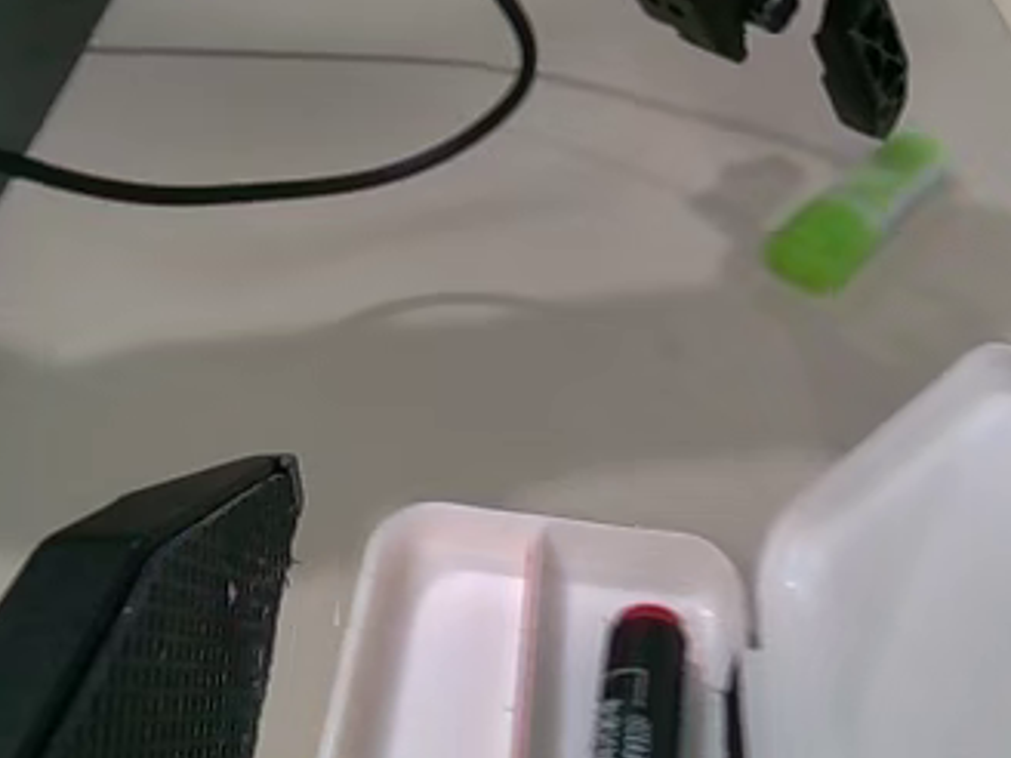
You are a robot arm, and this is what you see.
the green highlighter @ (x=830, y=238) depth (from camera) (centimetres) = 41.3
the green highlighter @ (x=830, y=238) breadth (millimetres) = 26
